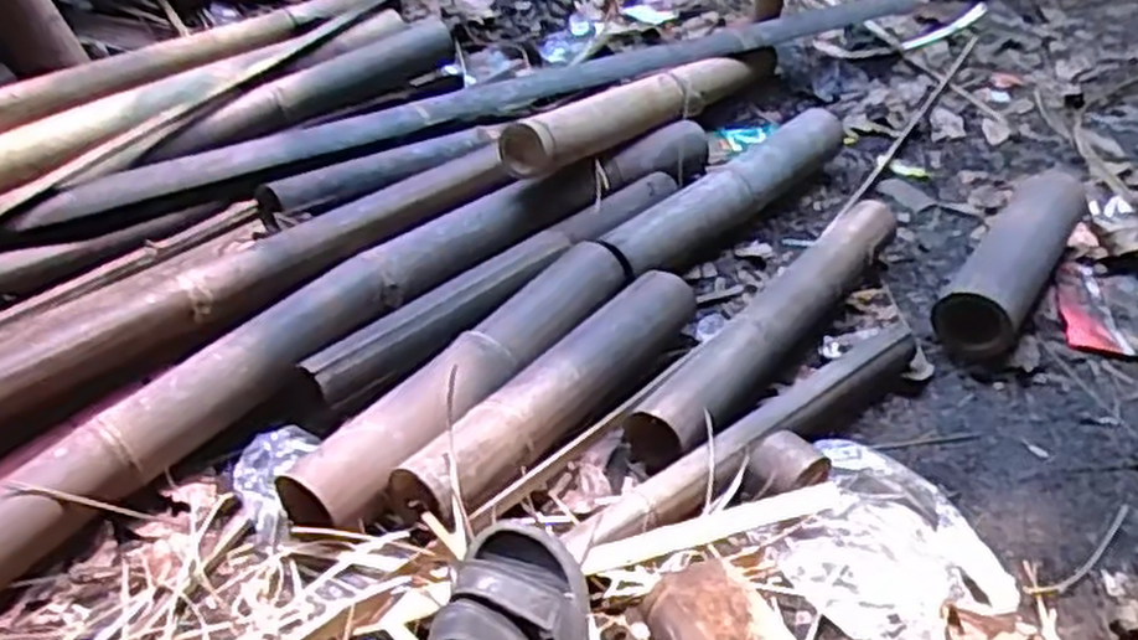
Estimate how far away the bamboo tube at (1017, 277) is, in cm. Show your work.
Edges: (1074, 176), (954, 357)
Physical span ~ 25.6 cm
Span in pixels = sqrt((1074 - 954)**2 + (357 - 176)**2) = 217 px
Focal length ~ 970 px
Distance = focal length * physical span / span in pixels = 970 * 25.6 / 217 = 114.4 cm
